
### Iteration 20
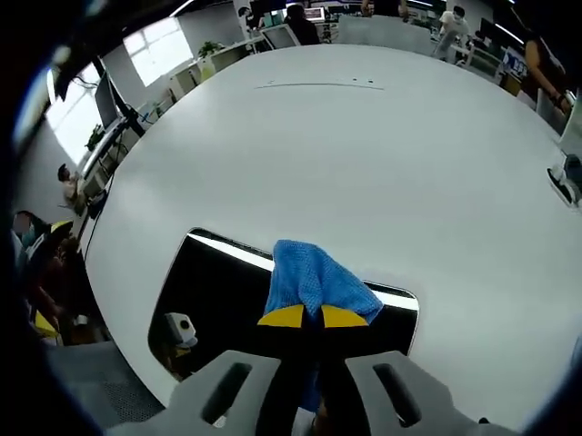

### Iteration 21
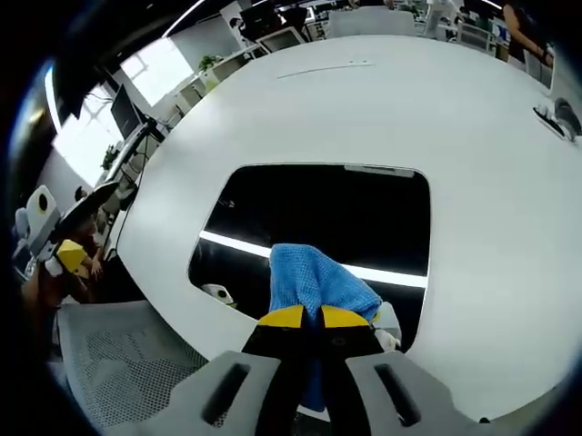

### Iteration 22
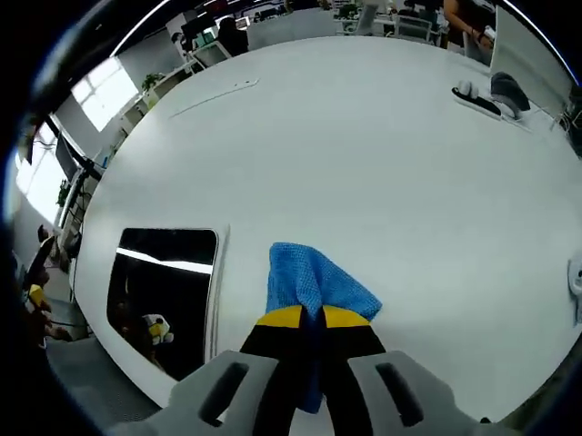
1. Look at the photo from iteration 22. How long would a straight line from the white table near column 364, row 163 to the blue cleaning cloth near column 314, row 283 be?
Around 12.0 cm.
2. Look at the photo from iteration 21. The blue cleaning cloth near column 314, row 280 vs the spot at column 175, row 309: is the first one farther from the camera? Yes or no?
No.
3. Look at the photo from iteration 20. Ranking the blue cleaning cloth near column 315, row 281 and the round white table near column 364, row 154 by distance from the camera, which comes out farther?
The round white table.
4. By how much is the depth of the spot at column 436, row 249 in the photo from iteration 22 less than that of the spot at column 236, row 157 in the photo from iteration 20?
11.7 cm.
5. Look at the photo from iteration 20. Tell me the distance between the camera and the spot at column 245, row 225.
Around 17.8 cm.
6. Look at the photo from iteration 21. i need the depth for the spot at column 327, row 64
Around 38.2 cm.
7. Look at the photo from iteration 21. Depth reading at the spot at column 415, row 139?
Around 17.3 cm.
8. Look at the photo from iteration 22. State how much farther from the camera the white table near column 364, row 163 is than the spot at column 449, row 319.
Around 7.5 cm.
